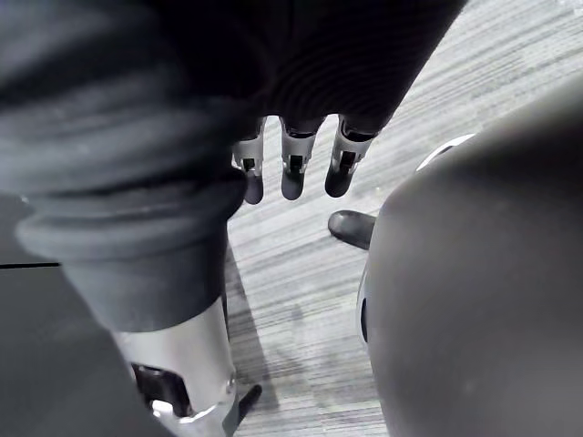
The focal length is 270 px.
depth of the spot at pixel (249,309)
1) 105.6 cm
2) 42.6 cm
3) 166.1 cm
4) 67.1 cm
4) 67.1 cm
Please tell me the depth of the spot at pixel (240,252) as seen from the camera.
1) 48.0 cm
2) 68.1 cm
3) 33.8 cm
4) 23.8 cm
2) 68.1 cm
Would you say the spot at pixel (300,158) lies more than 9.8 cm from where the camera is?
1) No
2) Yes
2) Yes
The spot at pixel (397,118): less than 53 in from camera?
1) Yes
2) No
1) Yes
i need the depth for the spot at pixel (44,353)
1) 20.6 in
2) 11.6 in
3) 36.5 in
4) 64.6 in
2) 11.6 in
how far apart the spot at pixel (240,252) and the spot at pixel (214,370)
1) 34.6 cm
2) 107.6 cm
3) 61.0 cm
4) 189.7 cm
3) 61.0 cm
